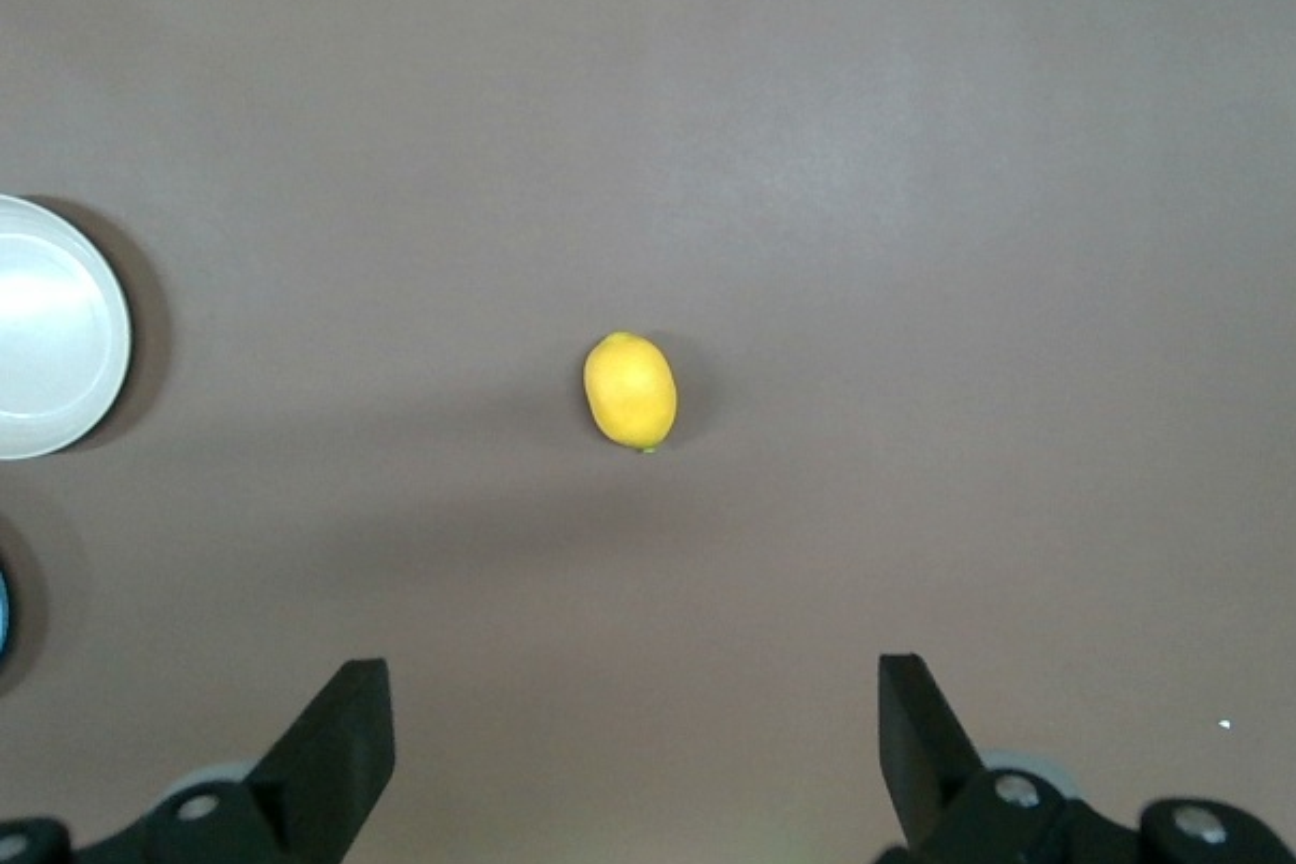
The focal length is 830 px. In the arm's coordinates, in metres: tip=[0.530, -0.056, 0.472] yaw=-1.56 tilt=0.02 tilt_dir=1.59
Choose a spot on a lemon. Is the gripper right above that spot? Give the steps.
Lemon: at (627, 374)
Spot straight below the gripper: (686, 371)
Offset right in the image ≈ -0.038 m
Offset up in the image ≈ 0.007 m
Image right, in the arm's axes = (cos(yaw), sin(yaw)) = (cos(-1.56), sin(-1.56)) = (0.011, -1.000)
Image up, in the arm's axes = (-sin(yaw), cos(yaw)) = (1.000, 0.011)
Move = offset right * image right + offset up * image up = -0.038 * (0.011, -1.000) + 0.007 * (1.000, 0.011) = (0.007, 0.038) m
New position = tip + move = (0.530, -0.056) + (0.007, 0.038) = (0.537, -0.018) m
Distance to move = sqrt(0.007^2 + 0.038^2) = 0.039 m
Lined up (within 0.02 m)? 0.039 >= 0.02, so no
